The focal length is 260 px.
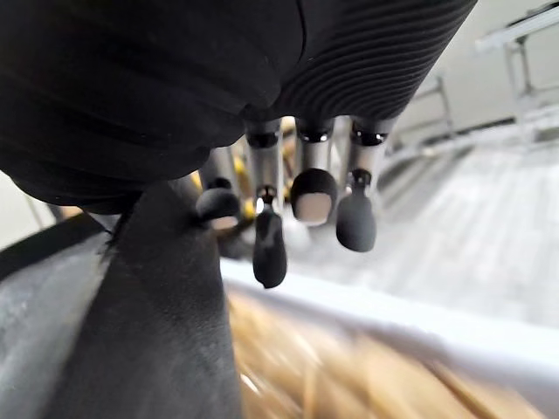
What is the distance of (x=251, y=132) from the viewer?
11.5 cm

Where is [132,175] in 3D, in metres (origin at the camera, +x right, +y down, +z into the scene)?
(-0.035, -0.011, 0.067)

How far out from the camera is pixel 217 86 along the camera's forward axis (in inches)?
2.39

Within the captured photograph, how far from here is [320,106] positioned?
8.9cm

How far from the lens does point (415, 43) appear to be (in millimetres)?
61

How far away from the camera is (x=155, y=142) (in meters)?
0.062

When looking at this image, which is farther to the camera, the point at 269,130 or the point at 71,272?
the point at 269,130

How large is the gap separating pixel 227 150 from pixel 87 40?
8.1 cm

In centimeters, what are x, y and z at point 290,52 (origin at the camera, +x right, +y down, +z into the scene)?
(0.4, -3.9, 6.1)

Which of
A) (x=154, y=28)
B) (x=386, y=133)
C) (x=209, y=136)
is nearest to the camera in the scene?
(x=154, y=28)

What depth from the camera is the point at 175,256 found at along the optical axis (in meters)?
0.081

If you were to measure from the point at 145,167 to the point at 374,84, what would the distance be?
0.066 metres

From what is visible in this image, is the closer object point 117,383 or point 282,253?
point 117,383

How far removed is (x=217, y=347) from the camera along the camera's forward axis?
96 millimetres

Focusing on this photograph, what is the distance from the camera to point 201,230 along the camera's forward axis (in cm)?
10.5

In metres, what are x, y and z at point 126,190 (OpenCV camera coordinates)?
(-0.041, -0.008, 0.075)

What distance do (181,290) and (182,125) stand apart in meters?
0.047

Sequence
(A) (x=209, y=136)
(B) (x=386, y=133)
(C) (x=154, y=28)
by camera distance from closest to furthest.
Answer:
(C) (x=154, y=28)
(A) (x=209, y=136)
(B) (x=386, y=133)

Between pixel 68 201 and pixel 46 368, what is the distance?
0.052 m

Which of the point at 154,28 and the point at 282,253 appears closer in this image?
the point at 154,28

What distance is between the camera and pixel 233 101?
0.220ft

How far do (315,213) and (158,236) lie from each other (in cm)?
7.1
